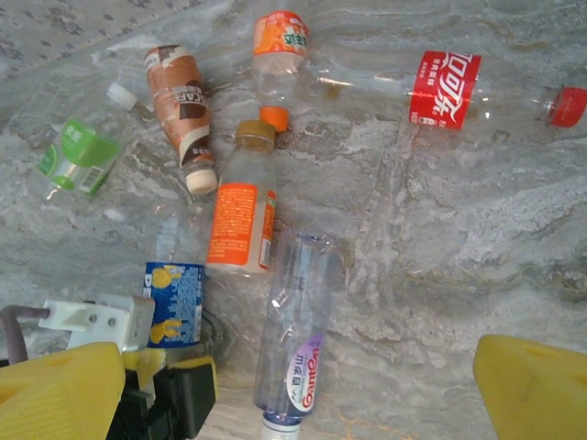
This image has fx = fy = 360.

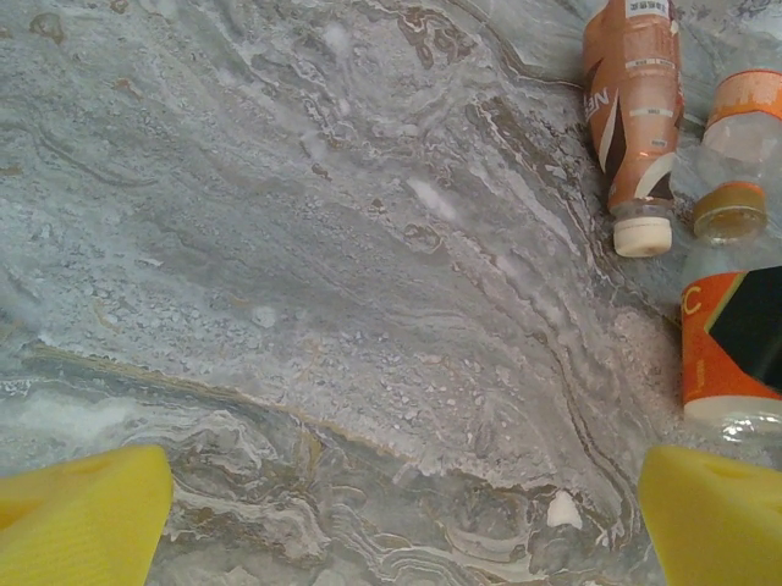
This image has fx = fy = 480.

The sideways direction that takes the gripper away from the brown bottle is left.
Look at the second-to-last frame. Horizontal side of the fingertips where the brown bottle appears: left
